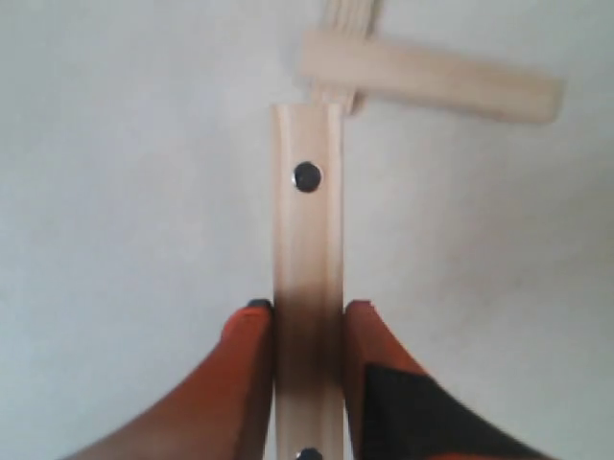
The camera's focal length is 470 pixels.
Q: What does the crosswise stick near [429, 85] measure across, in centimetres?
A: 2.1 centimetres.
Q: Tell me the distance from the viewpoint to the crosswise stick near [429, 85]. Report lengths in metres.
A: 0.186 metres.
